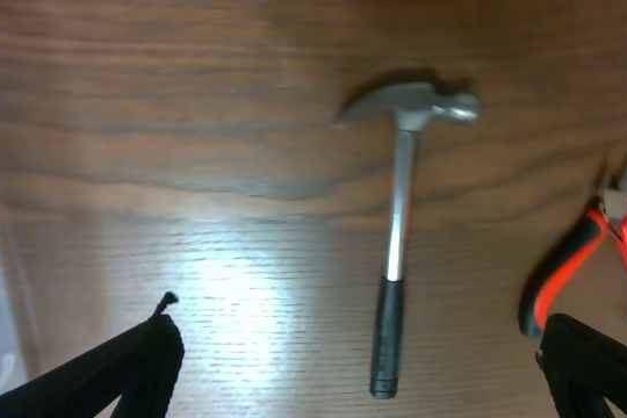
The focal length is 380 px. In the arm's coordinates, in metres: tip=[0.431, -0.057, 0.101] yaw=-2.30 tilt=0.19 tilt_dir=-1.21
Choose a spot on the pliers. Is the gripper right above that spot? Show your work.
Pliers: at (610, 216)
Spot straight below the gripper: (339, 219)
Error right in the image ~ 0.145 m
Error up in the image ~ 0.002 m
Image right, in the arm's axes = (cos(yaw), sin(yaw)) = (cos(-2.30), sin(-2.30)) = (-0.666, -0.746)
Image up, in the arm's axes = (-sin(yaw), cos(yaw)) = (0.746, -0.666)
Move = error right * image right + error up * image up = 0.145 * (-0.666, -0.746) + 0.002 * (0.746, -0.666) = (-0.095, -0.110) m
Target = tip + move = (0.431, -0.057) + (-0.095, -0.110) = (0.336, -0.167) m
Distance to move = sqrt((-0.095)**2 + (-0.110)**2) = 0.145 m
Lined up (within 0.02 m)? 0.145 >= 0.02, so no
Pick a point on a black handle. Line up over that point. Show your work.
Black handle: at (386, 361)
Spot straight below the gripper: (339, 219)
Error right in the image ~ 0.025 m
Error up in the image ~ -0.085 m
Image right, in the arm's axes = (cos(yaw), sin(yaw)) = (cos(-2.30), sin(-2.30)) = (-0.666, -0.746)
Image up, in the arm's axes = (-sin(yaw), cos(yaw)) = (0.746, -0.666)
Move = error right * image right + error up * image up = 0.025 * (-0.666, -0.746) + (-0.085) * (0.746, -0.666) = (-0.080, 0.038) m
Target = tip + move = (0.431, -0.057) + (-0.080, 0.038) = (0.351, -0.019) m
Distance to move = sqrt((-0.080)**2 + 0.038**2) = 0.089 m
Already lined up (within 0.02 m)? 0.089 >= 0.02, so no
